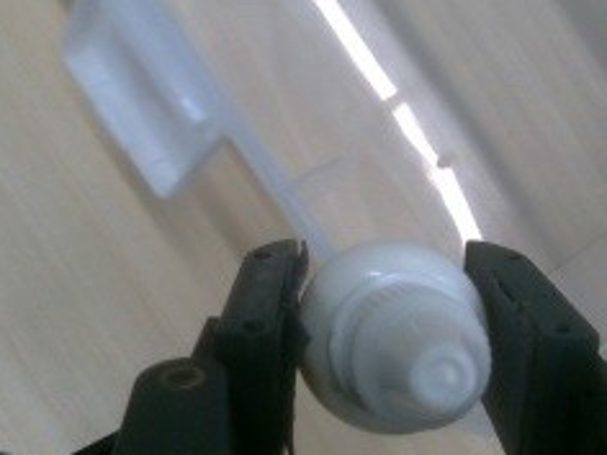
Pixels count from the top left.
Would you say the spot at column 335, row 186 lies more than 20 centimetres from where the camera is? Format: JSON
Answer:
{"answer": true}
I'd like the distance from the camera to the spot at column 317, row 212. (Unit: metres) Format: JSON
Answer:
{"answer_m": 0.263}
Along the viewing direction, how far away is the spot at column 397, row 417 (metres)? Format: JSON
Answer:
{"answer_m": 0.076}
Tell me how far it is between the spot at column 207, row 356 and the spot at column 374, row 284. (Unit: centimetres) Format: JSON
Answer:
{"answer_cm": 2.6}
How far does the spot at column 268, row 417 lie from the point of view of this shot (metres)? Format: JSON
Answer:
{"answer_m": 0.076}
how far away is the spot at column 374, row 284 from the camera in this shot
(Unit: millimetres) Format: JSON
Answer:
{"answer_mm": 83}
